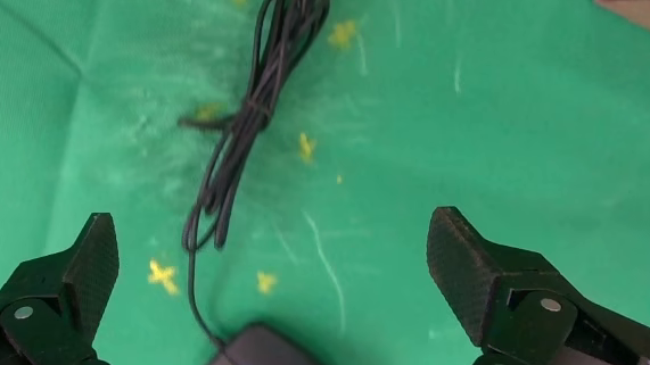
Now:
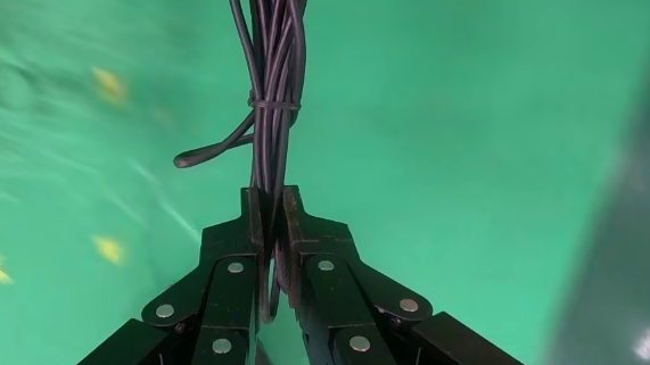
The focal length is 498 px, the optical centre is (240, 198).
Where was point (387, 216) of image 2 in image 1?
hidden
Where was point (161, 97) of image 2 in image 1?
[343, 162]
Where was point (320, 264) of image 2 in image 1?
on the gripper
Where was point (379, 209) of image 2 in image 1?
hidden
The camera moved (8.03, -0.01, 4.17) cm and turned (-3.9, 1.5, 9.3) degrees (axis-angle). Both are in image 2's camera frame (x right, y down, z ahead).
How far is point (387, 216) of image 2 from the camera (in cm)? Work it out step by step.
In image 1: hidden, so can't triangulate
Depth by eye ~ 26.7 cm
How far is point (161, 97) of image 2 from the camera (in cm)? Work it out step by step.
In image 1: (343, 162)
Lens distortion: small
Corrected for the turn = (343, 162) rotated by (3.9, -1.5, -9.3) degrees = (320, 113)
Parallax in x = 320 - 161 = 159 px
Pixels from centre = 320 - 240 = 80 px
Depth = (focal length * move right - pixels from centre * move ahead) / parallax = (498 * 8.03 - 80 * 4.17) / 159 = (3998.94 - 333.6) / 159 = 3665.34 / 159 = 23.1 cm
